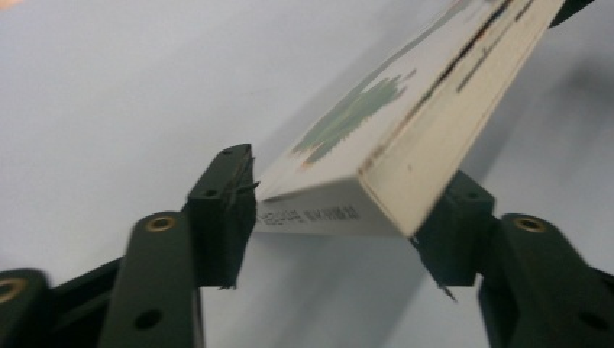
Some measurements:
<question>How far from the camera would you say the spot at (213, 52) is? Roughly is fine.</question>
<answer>23 centimeters</answer>
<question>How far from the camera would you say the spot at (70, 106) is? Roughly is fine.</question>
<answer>20 centimeters</answer>
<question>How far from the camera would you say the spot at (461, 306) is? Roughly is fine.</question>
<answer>16 centimeters</answer>
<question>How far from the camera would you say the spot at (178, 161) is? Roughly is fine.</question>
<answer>19 centimeters</answer>
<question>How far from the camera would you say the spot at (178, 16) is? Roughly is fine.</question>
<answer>25 centimeters</answer>
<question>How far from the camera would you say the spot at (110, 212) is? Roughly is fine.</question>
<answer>17 centimeters</answer>
